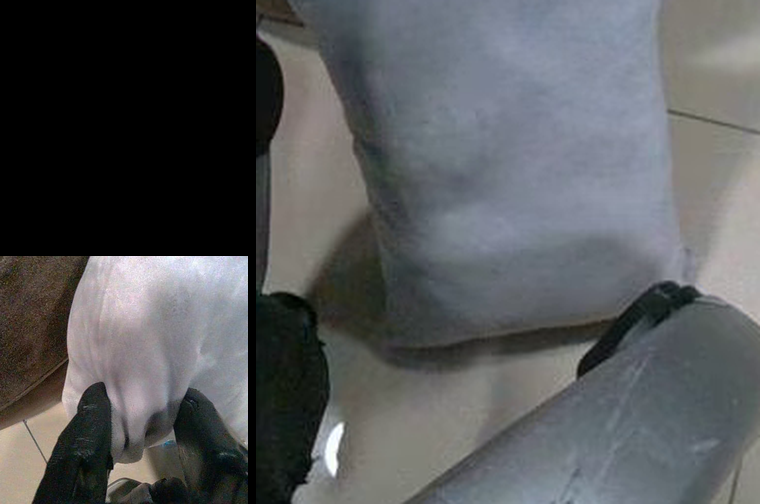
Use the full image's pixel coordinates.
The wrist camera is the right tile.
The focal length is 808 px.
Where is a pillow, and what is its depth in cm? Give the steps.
Position in the image: (506, 67)
Edges: (333, 81), (659, 65)
Size in the image = √((659 − 333)² + (81 − 65)²) = 326 px
True size ≈ 20.5 cm
Distance = focal length × true size ÷ size in the image = 808 × 20.5 ÷ 326 = 50.8 cm
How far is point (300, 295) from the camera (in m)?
0.709
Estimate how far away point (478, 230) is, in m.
0.547
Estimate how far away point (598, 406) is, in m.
0.259
